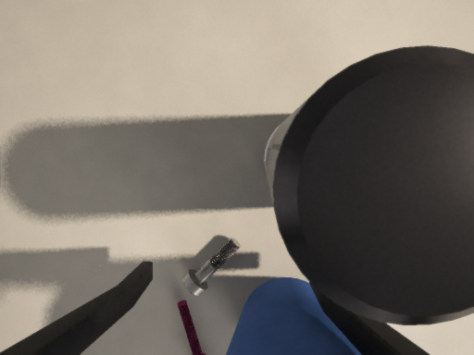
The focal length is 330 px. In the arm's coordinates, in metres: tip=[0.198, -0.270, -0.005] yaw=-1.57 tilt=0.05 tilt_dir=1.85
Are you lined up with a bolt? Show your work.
Bolt: pixel (200, 276)
Where the gripper would land: (234, 253)
Error right in the picture ~ -0.019 m
Error up in the picture ~ -0.011 m
Picture right, in the arm's axes = (cos(yaw), sin(yaw)) = (cos(-1.57), sin(-1.57)) = (0.001, -1.000)
Picture up, in the arm's axes = (-sin(yaw), cos(yaw)) = (1.000, 0.001)
Move = error right * picture right + error up * picture up = -0.019 * (0.001, -1.000) + (-0.011) * (1.000, 0.001) = (-0.011, 0.019) m
New position = tip + move = (0.198, -0.270) + (-0.011, 0.019) = (0.187, -0.251) m
Length of the move = sqrt((-0.011)**2 + 0.019**2) = 0.022 m
Lined up (within 0.02 m)? 0.022 >= 0.02, so no
